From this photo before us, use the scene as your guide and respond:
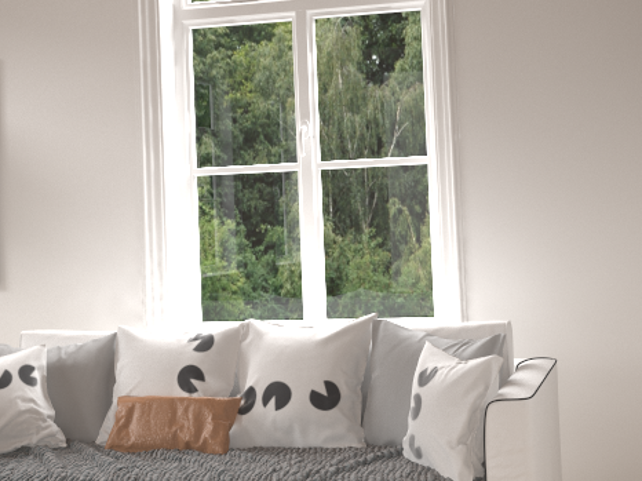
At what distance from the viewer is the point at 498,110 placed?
4321 millimetres

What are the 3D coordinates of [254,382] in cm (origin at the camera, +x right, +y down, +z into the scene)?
(-20, 43, 381)

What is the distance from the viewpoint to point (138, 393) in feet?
12.8

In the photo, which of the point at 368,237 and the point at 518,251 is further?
the point at 368,237

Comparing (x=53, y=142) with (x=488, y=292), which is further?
(x=53, y=142)

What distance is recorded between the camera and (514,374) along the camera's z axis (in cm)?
367

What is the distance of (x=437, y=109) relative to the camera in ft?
14.4

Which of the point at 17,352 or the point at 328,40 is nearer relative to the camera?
the point at 17,352

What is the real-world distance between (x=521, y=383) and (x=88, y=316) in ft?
6.54

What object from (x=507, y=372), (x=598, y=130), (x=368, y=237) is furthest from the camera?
(x=368, y=237)

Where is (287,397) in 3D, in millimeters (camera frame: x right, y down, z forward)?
(-100, 471, 3731)

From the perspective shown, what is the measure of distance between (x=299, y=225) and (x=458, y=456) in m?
1.69

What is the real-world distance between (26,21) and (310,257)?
1.46 metres

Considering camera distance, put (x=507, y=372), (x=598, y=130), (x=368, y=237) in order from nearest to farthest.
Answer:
(x=507, y=372) < (x=598, y=130) < (x=368, y=237)

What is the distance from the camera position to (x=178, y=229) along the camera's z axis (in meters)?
4.82

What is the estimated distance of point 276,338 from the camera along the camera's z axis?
12.8 ft

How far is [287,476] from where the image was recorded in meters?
3.40

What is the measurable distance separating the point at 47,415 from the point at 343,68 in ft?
5.64

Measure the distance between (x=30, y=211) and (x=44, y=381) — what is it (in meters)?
1.05

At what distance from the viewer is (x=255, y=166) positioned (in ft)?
15.7

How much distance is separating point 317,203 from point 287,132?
303mm

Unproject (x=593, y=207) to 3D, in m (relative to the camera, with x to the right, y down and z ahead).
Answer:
(0.95, -0.12, 4.24)

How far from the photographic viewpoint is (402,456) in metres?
3.52
